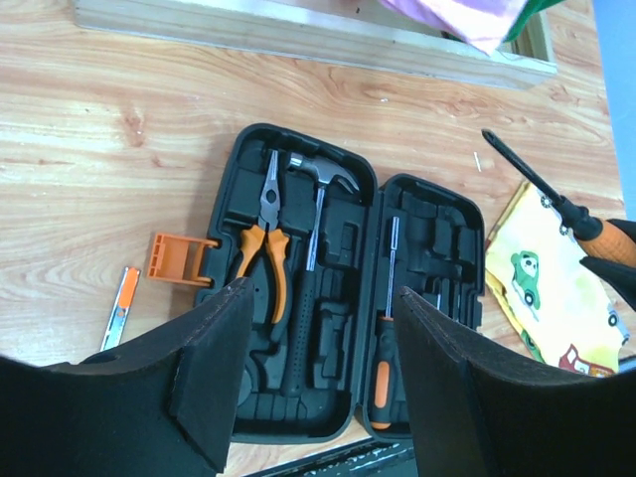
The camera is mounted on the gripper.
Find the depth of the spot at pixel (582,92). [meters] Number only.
0.660

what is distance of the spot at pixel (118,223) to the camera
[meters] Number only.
0.292

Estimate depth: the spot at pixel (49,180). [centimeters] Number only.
27.4

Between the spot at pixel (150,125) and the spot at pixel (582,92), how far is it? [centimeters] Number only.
70.1

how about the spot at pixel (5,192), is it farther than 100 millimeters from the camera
Yes.

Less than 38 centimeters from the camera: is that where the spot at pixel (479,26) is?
Yes.

